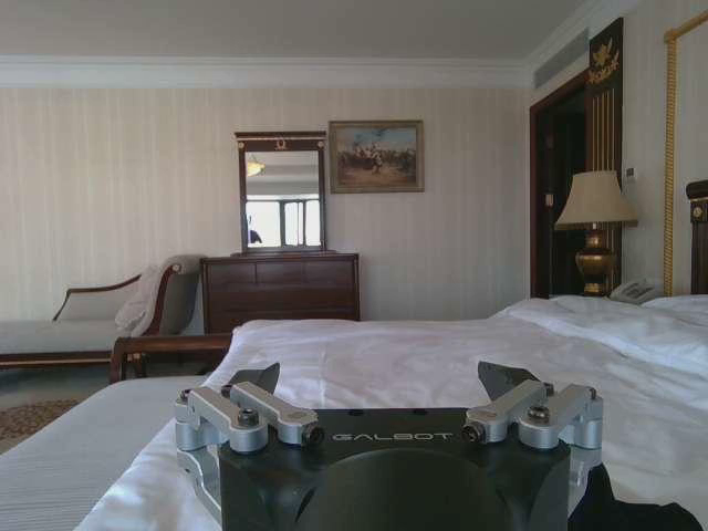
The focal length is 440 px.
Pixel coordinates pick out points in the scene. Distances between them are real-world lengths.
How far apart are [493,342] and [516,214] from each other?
2.830 m

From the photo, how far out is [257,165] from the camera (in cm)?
356.9

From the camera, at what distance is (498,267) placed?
383.1 centimetres

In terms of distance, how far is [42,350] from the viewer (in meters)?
2.891

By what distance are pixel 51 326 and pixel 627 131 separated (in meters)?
4.031

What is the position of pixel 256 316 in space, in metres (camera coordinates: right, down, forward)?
(-0.732, 0.331, 3.197)

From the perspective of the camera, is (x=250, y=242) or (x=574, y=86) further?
(x=250, y=242)

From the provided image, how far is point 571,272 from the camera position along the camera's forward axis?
3.642m

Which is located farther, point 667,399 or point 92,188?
point 92,188

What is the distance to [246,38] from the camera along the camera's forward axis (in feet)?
10.527

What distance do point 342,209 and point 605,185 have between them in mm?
1978

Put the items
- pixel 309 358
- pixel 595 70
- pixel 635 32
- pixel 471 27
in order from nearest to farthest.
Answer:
pixel 309 358 < pixel 635 32 < pixel 595 70 < pixel 471 27

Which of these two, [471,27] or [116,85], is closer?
[471,27]

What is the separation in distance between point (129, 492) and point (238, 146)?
3326 millimetres

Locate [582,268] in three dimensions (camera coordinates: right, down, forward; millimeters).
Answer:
(1331, -21, 2552)

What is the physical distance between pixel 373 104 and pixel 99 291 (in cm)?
270.6

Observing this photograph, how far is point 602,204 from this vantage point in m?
2.399

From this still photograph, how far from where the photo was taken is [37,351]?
2.887 metres

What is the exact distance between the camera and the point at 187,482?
0.567 meters

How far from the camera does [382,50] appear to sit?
3472 mm

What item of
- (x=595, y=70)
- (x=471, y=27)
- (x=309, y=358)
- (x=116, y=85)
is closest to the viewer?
(x=309, y=358)

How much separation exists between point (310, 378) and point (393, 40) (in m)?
3.108

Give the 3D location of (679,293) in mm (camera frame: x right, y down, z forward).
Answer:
(1653, 112, 2209)
